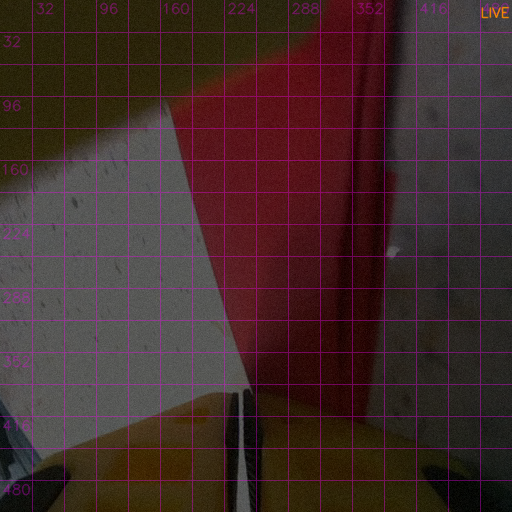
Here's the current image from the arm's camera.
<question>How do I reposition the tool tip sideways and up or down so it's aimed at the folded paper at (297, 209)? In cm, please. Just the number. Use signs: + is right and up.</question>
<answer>[0.7, 4.5]</answer>
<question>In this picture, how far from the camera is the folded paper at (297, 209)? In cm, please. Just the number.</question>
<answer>7.0</answer>
